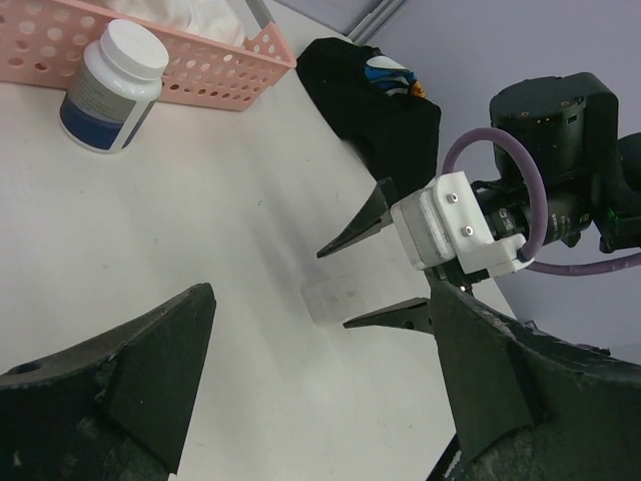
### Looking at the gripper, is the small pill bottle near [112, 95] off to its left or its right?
left

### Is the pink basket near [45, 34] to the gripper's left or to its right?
left

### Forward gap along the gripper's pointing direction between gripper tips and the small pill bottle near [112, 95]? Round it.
approx. 6 inches

